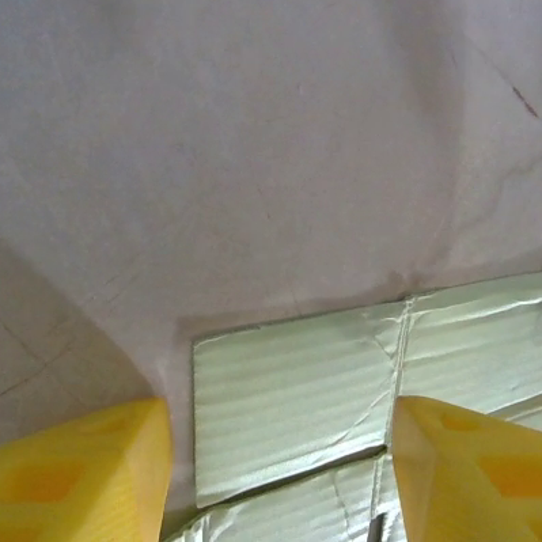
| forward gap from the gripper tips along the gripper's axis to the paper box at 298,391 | 12 mm. |
